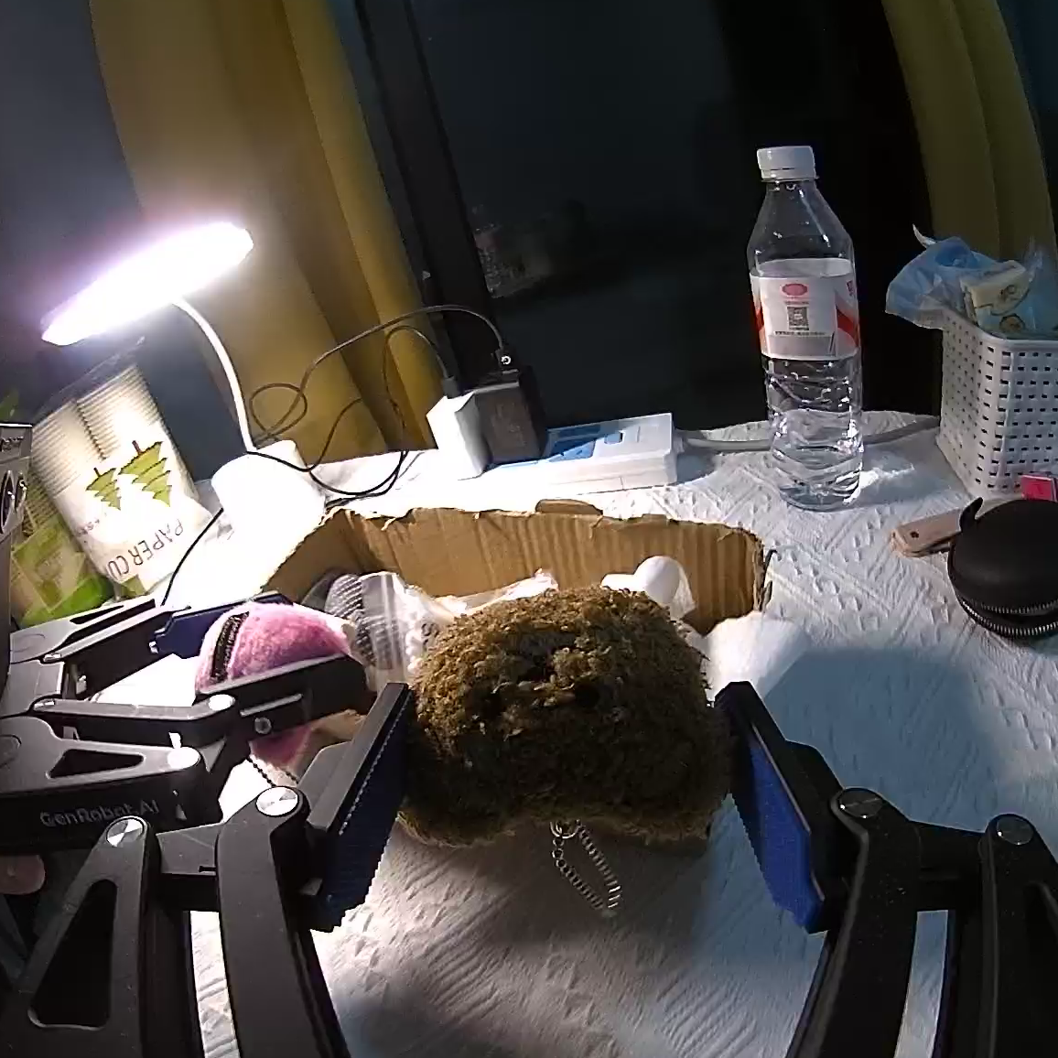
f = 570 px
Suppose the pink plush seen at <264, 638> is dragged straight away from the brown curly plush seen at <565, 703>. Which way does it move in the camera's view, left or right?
left
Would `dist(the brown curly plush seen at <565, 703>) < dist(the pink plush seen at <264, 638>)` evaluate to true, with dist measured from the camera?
yes
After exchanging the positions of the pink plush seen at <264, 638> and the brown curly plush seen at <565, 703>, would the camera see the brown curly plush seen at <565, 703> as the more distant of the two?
yes
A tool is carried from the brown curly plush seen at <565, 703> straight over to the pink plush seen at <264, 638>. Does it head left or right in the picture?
left
